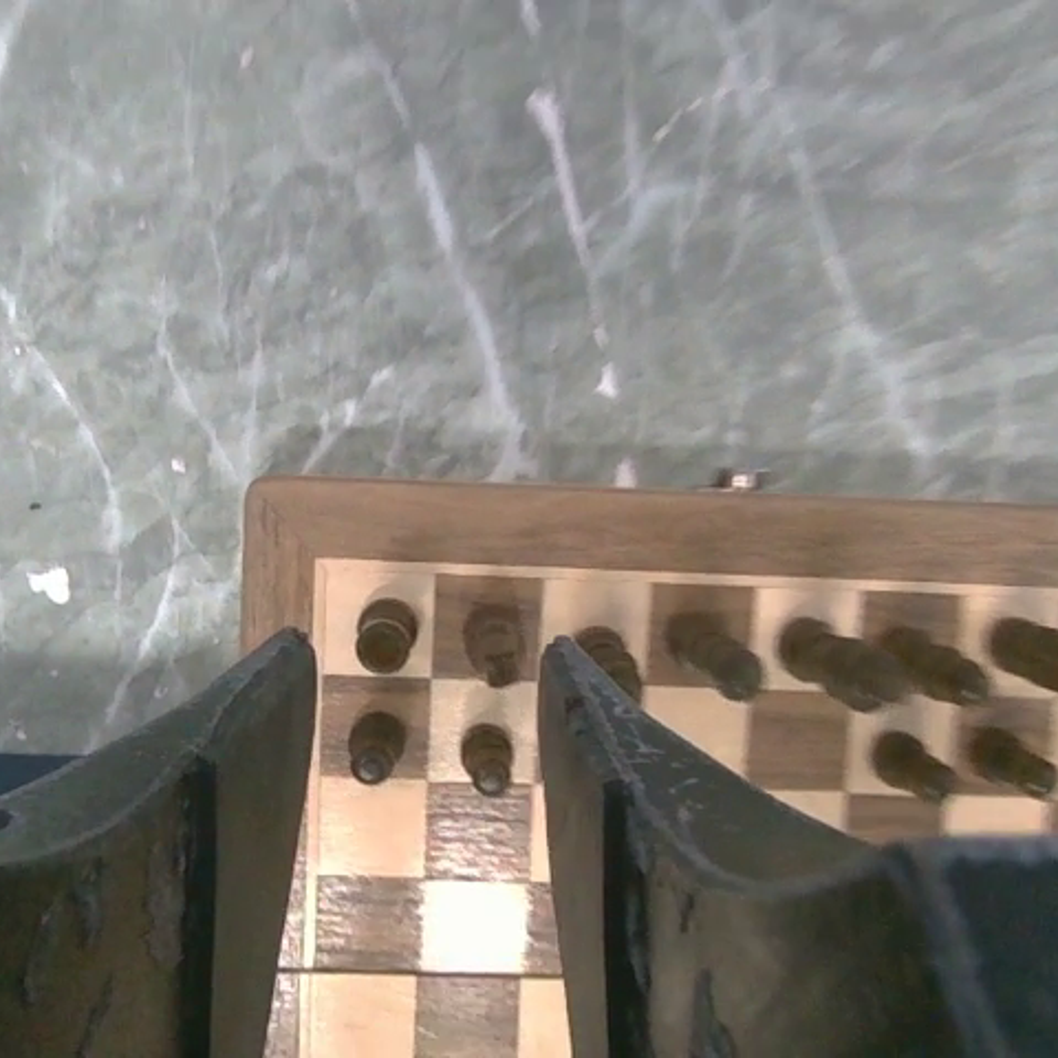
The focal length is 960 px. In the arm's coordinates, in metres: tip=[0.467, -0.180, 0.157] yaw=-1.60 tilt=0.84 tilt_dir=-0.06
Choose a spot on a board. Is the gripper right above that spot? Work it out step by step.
Board: pixel (417, 948)
Going straight down, the gripper lands at: (430, 577)
Gap right in the image ~ -0.002 m
Gap up in the image ~ -0.110 m
Image right, in the arm's axes = (cos(yaw), sin(yaw)) = (cos(-1.60), sin(-1.60)) = (-0.029, -1.000)
Image up, in the arm's axes = (-sin(yaw), cos(yaw)) = (1.000, -0.029)
Move = gap right * image right + gap up * image up = -0.002 * (-0.029, -1.000) + (-0.110) * (1.000, -0.029) = (-0.110, 0.005) m
Goal = tip + move = (0.467, -0.180) + (-0.110, 0.005) = (0.357, -0.175) m
Distance to move = sqrt((-0.110)**2 + 0.005**2) = 0.110 m
Lined up (within 0.02 m)? 0.110 >= 0.02, so no
